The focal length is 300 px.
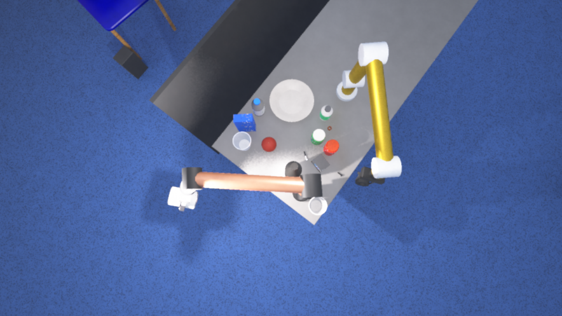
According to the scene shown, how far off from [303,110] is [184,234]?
4.572ft

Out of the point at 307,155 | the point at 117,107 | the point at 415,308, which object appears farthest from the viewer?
the point at 117,107

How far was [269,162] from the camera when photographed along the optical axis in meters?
1.521

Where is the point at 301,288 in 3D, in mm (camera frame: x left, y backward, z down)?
(-153, -2230, 958)

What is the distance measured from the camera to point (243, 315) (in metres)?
2.205

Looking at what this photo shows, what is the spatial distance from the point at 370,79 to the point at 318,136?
41.0 centimetres

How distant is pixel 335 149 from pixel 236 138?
47.9cm

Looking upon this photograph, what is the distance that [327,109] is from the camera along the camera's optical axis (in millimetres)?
1438

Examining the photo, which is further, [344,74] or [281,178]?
[344,74]

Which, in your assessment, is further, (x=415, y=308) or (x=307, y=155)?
(x=415, y=308)

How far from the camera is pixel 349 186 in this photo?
234.1 cm

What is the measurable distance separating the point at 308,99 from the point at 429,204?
1412 millimetres

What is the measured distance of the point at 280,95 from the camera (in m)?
1.569

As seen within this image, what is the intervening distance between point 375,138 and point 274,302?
1.615 m

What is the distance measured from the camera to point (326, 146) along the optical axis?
1.432 metres

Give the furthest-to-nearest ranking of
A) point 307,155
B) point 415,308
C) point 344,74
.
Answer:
point 415,308, point 307,155, point 344,74

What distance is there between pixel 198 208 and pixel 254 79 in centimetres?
106.2

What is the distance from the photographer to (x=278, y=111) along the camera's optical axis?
1547 millimetres

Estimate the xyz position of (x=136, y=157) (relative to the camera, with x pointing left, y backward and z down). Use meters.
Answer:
(1.139, -2.388, -0.006)

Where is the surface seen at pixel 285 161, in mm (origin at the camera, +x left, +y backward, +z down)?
(-24, -1522, 16)

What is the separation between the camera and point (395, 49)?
63.34 inches

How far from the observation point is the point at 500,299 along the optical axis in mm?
2209
